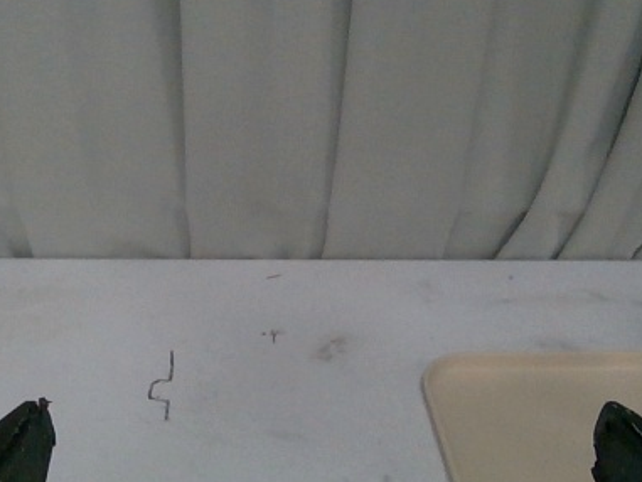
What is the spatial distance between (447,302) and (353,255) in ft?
0.312

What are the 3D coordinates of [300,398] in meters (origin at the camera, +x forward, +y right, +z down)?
(0.462, -0.014, 0.109)

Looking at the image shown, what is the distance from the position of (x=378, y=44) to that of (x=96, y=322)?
0.301 metres

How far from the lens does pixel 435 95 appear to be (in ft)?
1.717

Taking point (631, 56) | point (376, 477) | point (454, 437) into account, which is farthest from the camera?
point (631, 56)

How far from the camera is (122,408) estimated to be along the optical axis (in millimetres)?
441

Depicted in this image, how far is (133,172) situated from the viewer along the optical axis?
0.539 m

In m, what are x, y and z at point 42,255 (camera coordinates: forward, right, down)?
(0.583, -0.250, 0.013)

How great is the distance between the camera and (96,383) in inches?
18.11

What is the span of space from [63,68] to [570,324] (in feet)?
1.447

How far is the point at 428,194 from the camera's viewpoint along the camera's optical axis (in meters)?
0.582

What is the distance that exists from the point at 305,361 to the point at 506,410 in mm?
141

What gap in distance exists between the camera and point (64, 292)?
21.69 inches

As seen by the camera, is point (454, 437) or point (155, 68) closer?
point (454, 437)

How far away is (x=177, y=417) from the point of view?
43.9 centimetres

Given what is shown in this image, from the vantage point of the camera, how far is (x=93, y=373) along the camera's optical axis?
46.8 cm

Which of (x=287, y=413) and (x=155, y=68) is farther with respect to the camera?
(x=155, y=68)

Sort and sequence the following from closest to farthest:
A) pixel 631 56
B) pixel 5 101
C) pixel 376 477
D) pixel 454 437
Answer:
pixel 376 477
pixel 454 437
pixel 5 101
pixel 631 56

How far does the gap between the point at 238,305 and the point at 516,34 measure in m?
0.296

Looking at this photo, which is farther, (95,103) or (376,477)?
(95,103)

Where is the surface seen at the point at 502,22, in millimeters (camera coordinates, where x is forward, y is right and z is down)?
(505, 131, -158)

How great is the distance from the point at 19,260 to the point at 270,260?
23.0 cm

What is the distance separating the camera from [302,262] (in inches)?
24.24
